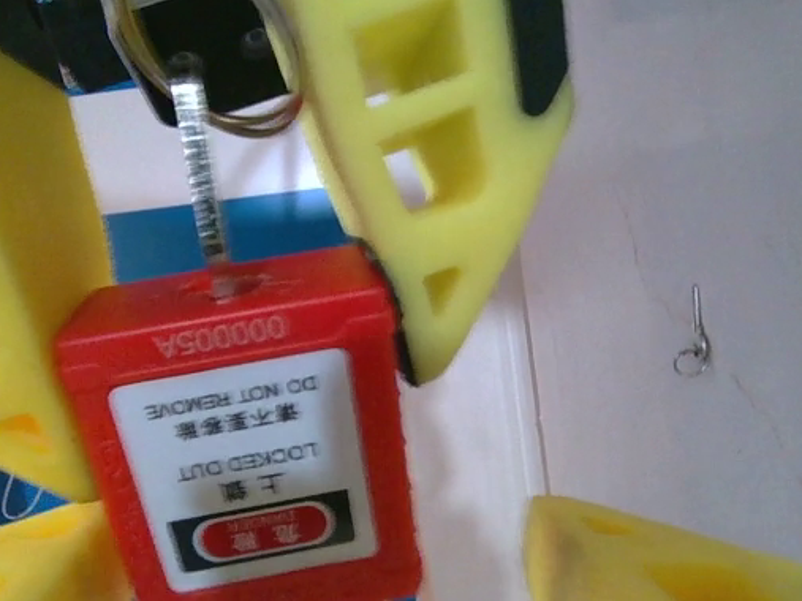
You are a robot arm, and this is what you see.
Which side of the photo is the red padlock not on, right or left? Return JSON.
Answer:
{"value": "right"}
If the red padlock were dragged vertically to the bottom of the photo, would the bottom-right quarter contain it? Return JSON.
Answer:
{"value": "no"}
